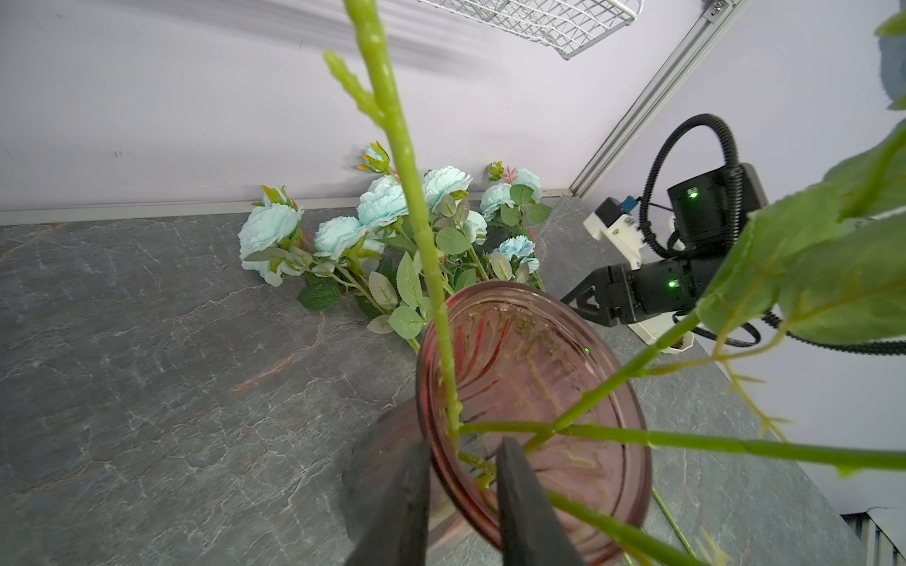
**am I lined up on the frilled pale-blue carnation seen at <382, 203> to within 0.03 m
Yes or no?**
no

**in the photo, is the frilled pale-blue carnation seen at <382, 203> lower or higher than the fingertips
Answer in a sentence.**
The frilled pale-blue carnation seen at <382, 203> is higher in the photo.

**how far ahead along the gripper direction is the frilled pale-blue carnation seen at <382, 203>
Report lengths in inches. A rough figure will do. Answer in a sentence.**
Along the gripper's pointing direction, the frilled pale-blue carnation seen at <382, 203> lies ahead of the fingertips by 11 in.

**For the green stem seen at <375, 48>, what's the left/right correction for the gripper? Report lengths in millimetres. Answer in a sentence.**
The arm's lateral step to align the jaws with the green stem seen at <375, 48> is 14 mm left.

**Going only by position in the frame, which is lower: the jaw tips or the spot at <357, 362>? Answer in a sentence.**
In the frame, the jaw tips appear lower than the spot at <357, 362>.

